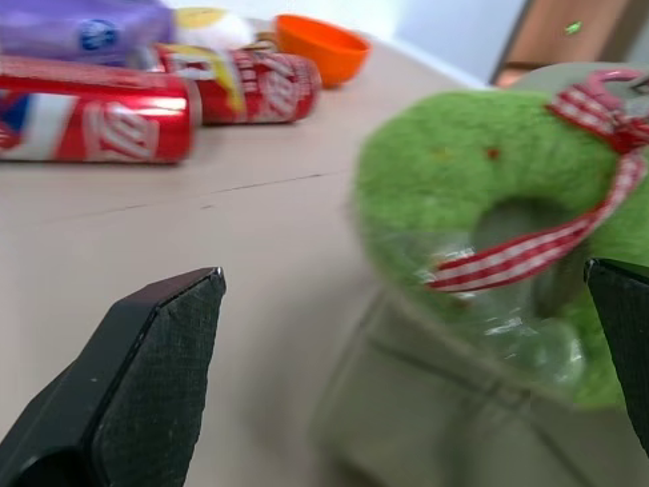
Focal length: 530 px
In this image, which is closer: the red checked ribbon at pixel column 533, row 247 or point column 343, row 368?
the red checked ribbon at pixel column 533, row 247

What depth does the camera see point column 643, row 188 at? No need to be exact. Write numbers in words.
one hundred nineteen millimetres

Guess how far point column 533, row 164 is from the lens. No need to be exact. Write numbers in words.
one hundred twenty-eight millimetres

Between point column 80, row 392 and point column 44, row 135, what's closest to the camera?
point column 80, row 392

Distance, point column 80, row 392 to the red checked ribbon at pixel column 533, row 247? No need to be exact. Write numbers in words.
ninety-two millimetres

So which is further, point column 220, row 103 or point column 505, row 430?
point column 220, row 103

